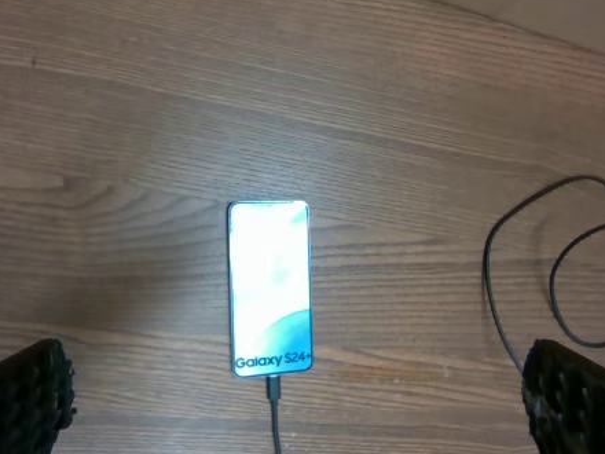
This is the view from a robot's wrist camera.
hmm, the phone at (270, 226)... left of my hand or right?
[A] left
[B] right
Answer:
A
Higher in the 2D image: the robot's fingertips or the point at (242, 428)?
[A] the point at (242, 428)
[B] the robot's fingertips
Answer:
B
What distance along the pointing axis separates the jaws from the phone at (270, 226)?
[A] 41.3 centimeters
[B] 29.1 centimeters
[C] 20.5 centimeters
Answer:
B
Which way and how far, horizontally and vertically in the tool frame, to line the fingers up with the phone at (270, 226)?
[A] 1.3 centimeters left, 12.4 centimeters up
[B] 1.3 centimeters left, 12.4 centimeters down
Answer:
B
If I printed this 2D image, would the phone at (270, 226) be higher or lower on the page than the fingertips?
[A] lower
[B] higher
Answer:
B
